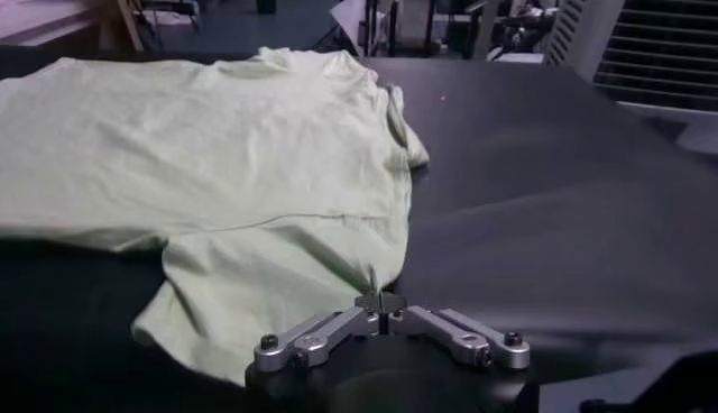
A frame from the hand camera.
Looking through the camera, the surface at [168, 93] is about 50.3 centimeters away.
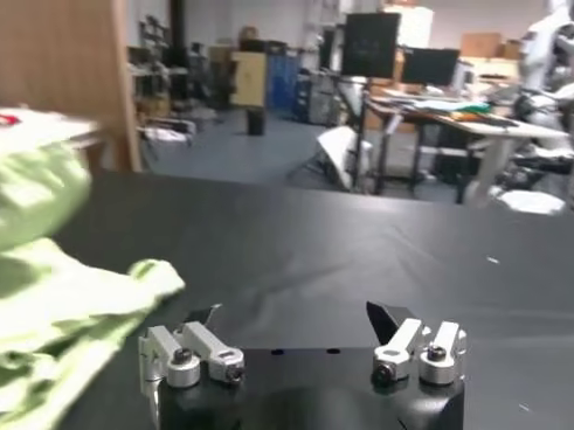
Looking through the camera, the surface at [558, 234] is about 51.2 centimeters away.
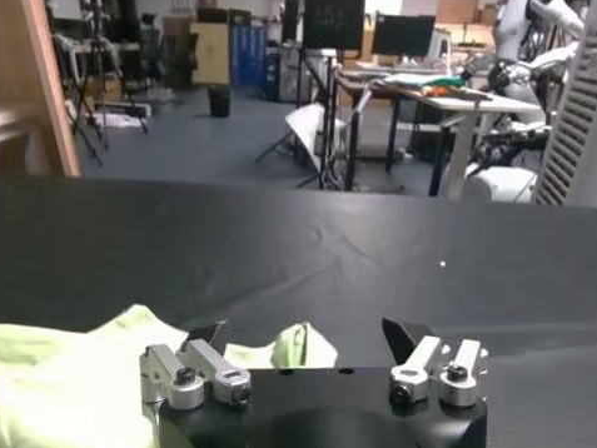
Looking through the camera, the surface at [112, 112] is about 450.0 centimeters away.
